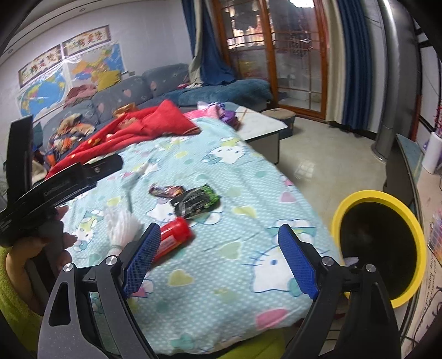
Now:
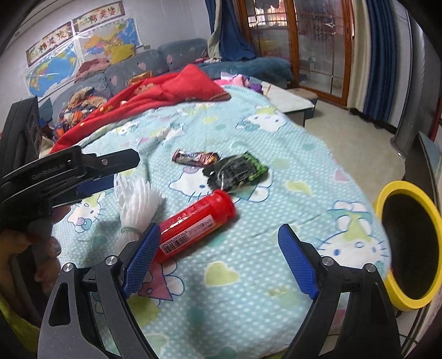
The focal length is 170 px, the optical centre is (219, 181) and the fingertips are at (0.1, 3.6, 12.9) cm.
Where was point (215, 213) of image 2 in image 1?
[176, 235]
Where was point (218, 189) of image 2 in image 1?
[180, 216]
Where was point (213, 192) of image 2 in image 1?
[176, 219]
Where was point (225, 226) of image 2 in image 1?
[184, 244]
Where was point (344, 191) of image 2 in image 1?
[289, 210]
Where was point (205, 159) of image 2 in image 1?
[173, 192]
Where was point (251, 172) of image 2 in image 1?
[206, 201]
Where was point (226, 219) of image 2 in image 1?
[184, 238]
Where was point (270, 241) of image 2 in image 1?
[217, 254]
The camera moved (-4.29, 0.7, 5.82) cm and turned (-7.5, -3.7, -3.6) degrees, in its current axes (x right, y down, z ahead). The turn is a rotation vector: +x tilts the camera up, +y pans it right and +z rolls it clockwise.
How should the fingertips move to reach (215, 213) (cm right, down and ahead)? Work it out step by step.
Same point in image 1: (176, 235)
Lens distortion: too large to triangulate
Depth ≈ 15.9 cm
Right of the camera = (x - centre x) · depth / focal length = (215 - 219) · 15.9 / 170 = -0.4 cm
Down from the camera = (y - centre y) · depth / focal length = (213 - 181) · 15.9 / 170 = 3.0 cm
From the fingertips = (right, down, depth) - fingertips = (-0.4, 3.0, 15.9) - (0.1, 3.6, 12.9) = (-0.5, -0.6, 3.0) cm
Between the fingers? no
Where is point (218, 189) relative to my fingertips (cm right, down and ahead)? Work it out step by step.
Same point in image 1: (180, 216)
Lens distortion: too large to triangulate
Depth ≈ 19.6 cm
Right of the camera = (x - centre x) · depth / focal length = (218 - 219) · 19.6 / 170 = -0.1 cm
Down from the camera = (y - centre y) · depth / focal length = (189 - 181) · 19.6 / 170 = 0.9 cm
From the fingertips = (right, down, depth) - fingertips = (-0.1, 0.9, 19.6) - (0.1, 3.6, 12.9) = (-0.2, -2.7, 6.7) cm
Between the fingers? no
